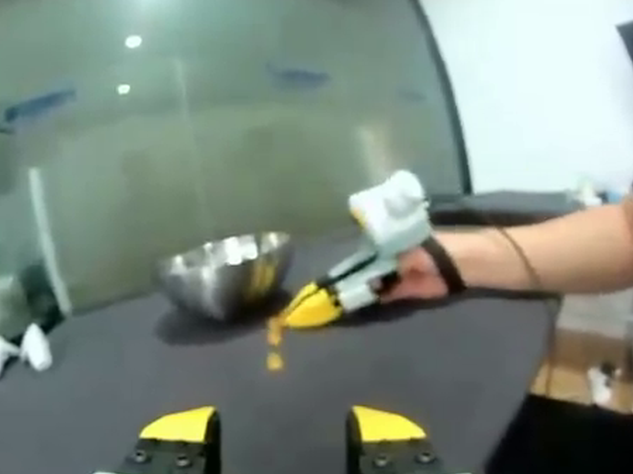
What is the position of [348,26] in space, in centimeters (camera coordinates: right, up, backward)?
(15.5, 86.0, -99.3)

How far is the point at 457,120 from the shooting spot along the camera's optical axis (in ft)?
4.785

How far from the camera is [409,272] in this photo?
31.8 cm

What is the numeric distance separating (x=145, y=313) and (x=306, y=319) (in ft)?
1.049

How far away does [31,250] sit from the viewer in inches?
17.80

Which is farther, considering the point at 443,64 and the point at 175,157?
the point at 443,64

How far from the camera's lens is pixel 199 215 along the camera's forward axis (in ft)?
2.338

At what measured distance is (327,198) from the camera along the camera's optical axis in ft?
3.096

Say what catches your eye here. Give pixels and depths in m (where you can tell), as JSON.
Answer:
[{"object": "glass wall", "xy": [176, 109]}, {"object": "stainless steel bowl", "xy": [226, 271], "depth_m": 0.305}, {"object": "dark table", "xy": [416, 377], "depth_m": 0.206}]

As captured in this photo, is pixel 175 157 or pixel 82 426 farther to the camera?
pixel 175 157

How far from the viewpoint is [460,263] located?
0.304 meters

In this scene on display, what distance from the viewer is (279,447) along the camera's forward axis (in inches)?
6.07

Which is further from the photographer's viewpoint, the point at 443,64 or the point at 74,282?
the point at 443,64

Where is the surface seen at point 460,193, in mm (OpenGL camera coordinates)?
(766, 241, -1455)

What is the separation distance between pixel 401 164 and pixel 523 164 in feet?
2.435

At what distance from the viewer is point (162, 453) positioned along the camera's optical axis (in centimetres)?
6.2

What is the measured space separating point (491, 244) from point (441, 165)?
3.881ft

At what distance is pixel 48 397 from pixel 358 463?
35.9cm
